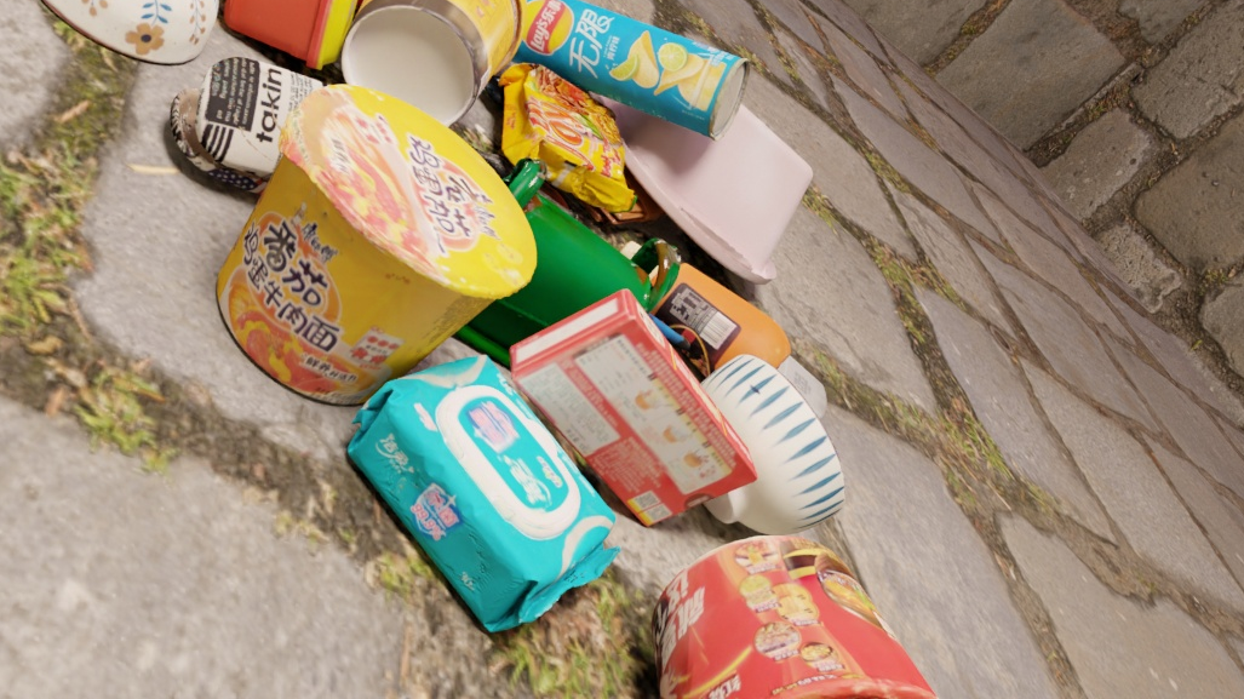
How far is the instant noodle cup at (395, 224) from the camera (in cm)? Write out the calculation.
Opposite edges: (230, 336), (480, 155)
True size ≈ 15.5 cm
Size in the image = sqrt((480 - 230)^2 + (336 - 155)^2) = 309 px
Focal length ≈ 1110 px
Depth = focal length * true size / size in the image = 1110 * 15.5 / 309 = 55.7 cm
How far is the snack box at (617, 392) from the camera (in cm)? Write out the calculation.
Opposite edges: (559, 320), (700, 503)
True size ≈ 12.8 cm
Size in the image = sqrt((700 - 559)^2 + (503 - 320)^2) = 231 px
Depth = focal length * true size / size in the image = 1110 * 12.8 / 231 = 61.5 cm
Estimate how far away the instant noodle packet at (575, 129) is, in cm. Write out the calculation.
Opposite edges: (505, 70), (631, 208)
True size ≈ 14.6 cm
Size in the image = sqrt((631 - 505)^2 + (208 - 70)^2) = 187 px
Depth = focal length * true size / size in the image = 1110 * 14.6 / 187 = 86.7 cm
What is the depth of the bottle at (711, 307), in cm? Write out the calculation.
Opposite edges: (629, 257), (780, 365)
True size ≈ 14.2 cm
Size in the image = sqrt((780 - 629)^2 + (365 - 257)^2) = 186 px
Depth = focal length * true size / size in the image = 1110 * 14.2 / 186 = 84.7 cm
